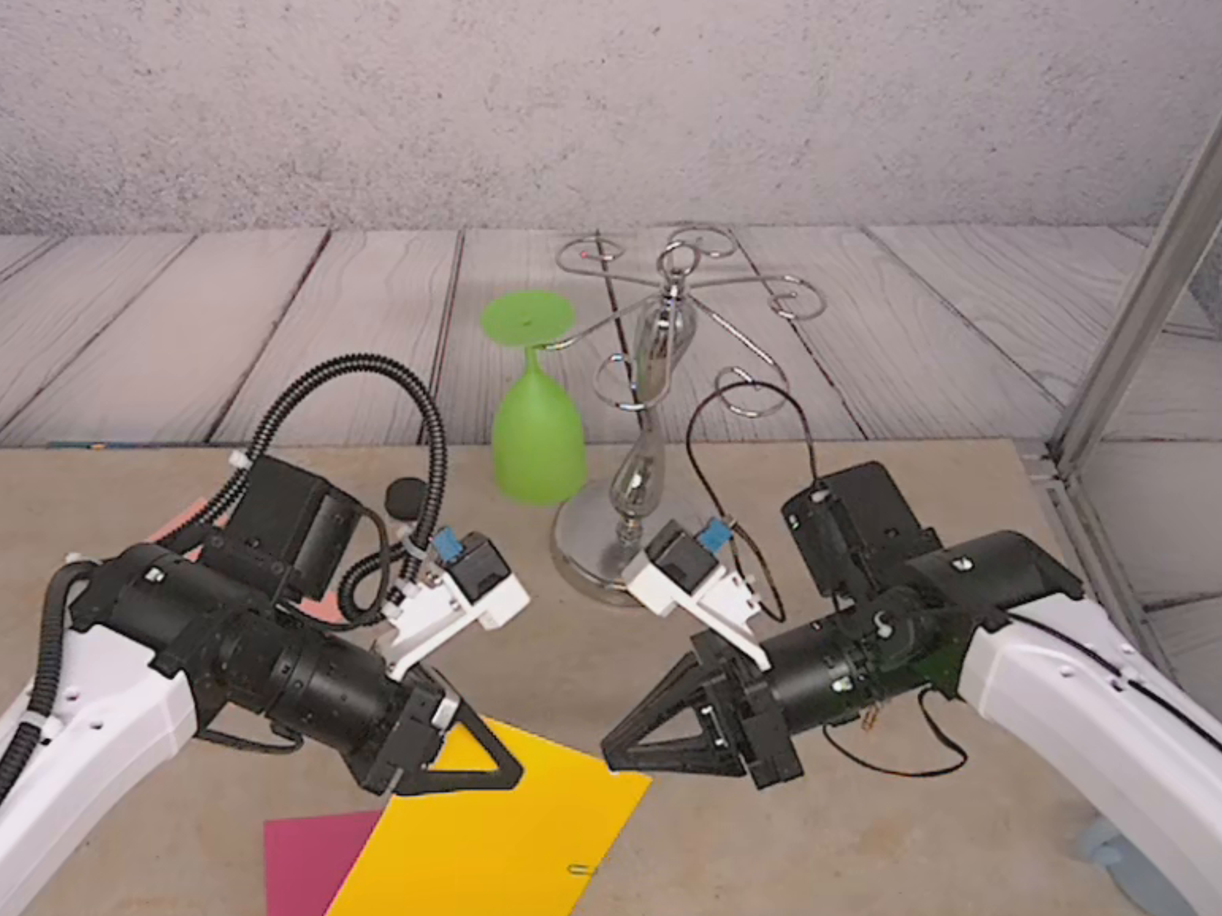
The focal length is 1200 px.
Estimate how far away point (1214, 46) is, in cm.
95.0
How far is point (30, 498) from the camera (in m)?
1.216
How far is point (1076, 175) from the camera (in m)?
1.037
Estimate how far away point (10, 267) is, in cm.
111.1
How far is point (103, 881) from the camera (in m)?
0.936
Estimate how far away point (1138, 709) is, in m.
0.520
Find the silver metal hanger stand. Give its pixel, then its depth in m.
(696, 276), 0.925 m
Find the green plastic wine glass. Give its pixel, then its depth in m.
(538, 458), 1.016 m
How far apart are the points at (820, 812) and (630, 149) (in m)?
0.575
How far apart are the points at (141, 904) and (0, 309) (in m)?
0.577
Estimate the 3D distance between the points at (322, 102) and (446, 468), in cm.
48.6
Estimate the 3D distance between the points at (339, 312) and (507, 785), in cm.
59.7
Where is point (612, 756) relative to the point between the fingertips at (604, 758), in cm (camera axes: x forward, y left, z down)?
-0.6, -0.4, -0.2
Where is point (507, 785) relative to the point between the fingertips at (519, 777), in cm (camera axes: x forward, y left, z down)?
-0.6, 0.7, 0.3
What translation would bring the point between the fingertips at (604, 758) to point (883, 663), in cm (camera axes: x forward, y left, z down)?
-8.7, -13.3, -6.5
